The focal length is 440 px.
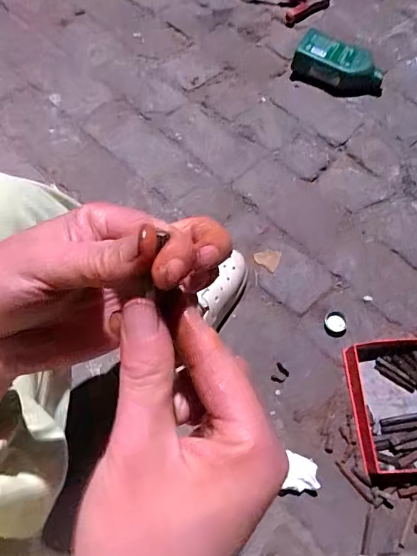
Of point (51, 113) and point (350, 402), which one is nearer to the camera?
point (350, 402)

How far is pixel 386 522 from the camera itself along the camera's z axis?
0.680 m

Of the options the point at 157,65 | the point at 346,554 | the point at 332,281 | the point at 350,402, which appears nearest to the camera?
the point at 346,554

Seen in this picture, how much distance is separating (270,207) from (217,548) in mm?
827

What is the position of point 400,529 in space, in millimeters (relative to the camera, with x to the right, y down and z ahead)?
(296, 388, 679)

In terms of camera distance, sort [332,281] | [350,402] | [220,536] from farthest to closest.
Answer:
[332,281] → [350,402] → [220,536]

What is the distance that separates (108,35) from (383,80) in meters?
0.721

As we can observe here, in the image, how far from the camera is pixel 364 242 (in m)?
0.899

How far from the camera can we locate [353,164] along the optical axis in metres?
0.988

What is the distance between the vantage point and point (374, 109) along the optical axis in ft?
3.450

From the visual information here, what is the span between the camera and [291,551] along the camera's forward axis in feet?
2.183

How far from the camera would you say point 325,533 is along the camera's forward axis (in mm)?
674

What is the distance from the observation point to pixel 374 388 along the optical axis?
767 mm

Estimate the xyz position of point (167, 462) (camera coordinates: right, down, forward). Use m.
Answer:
(-0.014, 0.065, 0.154)

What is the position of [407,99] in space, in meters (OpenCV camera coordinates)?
(0.483, -0.432, 1.068)

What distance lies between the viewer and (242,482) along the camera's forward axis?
0.153 m

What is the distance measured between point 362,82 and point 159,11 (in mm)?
613

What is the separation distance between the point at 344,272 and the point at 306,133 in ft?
1.187

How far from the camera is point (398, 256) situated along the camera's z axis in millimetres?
894

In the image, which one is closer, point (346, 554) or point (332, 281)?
point (346, 554)

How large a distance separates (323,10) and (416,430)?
110.1 centimetres

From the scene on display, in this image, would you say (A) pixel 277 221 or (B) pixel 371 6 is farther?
(B) pixel 371 6

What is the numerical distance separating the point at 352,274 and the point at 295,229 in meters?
0.145
